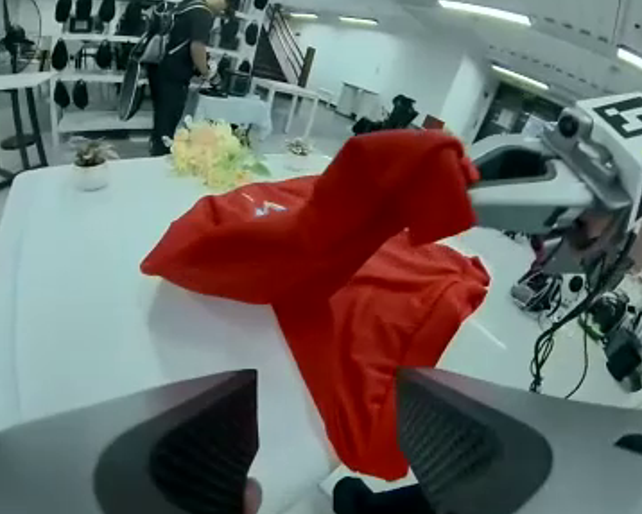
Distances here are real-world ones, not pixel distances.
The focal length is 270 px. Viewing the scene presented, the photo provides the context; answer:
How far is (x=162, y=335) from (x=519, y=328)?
7.506 feet

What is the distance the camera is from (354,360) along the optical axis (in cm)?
28.0

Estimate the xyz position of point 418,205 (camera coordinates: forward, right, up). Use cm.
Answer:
(15.6, 5.9, 3.1)

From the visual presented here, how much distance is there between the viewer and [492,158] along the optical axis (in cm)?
17.9

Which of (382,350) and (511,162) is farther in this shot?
(382,350)

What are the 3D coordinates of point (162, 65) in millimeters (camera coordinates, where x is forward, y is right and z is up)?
(1475, -1124, 1307)

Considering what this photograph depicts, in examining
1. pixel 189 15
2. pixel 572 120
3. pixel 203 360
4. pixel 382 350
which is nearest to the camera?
pixel 572 120

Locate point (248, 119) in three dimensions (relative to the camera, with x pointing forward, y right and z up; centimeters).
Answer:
(219.0, -65.7, 121.6)

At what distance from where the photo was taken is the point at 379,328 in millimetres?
320

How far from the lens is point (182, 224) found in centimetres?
32.1

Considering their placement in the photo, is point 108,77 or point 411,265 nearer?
point 411,265

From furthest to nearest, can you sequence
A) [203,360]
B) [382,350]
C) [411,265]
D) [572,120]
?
[411,265]
[382,350]
[203,360]
[572,120]

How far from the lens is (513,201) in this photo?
0.479ft

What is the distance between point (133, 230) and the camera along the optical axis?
0.34 meters

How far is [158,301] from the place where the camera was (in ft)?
0.91

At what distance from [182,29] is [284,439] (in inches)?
87.64

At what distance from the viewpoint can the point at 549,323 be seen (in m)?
1.84

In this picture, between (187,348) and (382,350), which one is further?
(382,350)

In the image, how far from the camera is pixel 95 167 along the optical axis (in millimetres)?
346

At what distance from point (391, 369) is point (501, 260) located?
3.00m

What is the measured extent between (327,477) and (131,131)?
11.377 ft

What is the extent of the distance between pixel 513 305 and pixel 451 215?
2.45 meters

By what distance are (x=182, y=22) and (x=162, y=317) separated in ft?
6.86
